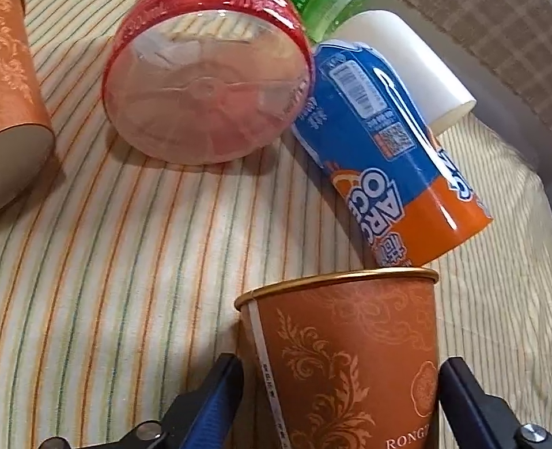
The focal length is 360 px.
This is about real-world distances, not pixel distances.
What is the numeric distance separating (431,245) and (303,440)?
0.099 meters

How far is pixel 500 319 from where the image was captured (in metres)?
0.224

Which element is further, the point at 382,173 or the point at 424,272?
the point at 382,173

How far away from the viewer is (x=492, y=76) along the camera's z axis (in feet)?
1.134

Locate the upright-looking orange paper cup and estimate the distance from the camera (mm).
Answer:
(354, 402), 82 mm

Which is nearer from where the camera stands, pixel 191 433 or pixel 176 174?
pixel 191 433

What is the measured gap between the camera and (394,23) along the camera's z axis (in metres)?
0.204

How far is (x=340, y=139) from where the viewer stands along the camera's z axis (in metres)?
0.163

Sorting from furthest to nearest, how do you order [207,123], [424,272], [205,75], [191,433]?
[207,123] > [205,75] > [424,272] > [191,433]

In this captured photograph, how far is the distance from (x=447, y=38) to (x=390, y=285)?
35.2 centimetres

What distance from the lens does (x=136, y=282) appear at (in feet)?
0.417

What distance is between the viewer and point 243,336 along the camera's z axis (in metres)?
0.136

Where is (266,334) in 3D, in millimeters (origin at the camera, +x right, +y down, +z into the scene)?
(-3, 31, 97)

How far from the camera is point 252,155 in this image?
183 millimetres

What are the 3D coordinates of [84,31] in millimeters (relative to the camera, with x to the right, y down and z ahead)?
(-121, -120, 171)

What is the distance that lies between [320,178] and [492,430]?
0.157 metres

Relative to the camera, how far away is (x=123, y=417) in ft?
0.332

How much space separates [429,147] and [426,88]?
0.065 meters
